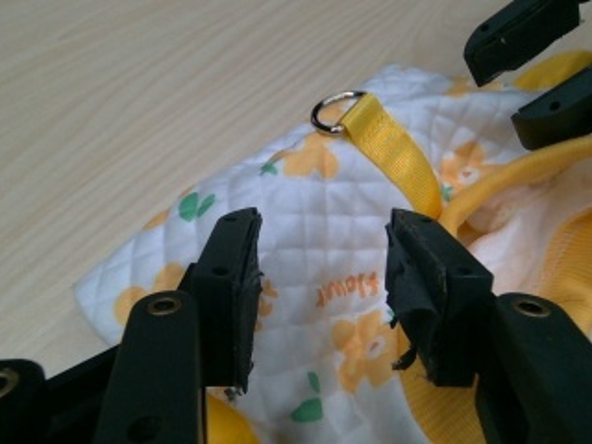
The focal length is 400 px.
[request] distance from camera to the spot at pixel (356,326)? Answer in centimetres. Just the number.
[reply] 12.9
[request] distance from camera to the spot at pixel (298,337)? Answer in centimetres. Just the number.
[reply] 12.0
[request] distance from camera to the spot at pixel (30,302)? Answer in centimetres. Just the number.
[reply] 15.7
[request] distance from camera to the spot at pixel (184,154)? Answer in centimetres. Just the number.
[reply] 20.4
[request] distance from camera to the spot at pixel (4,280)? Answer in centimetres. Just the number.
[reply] 16.1
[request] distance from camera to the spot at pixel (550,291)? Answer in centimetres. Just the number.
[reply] 11.8
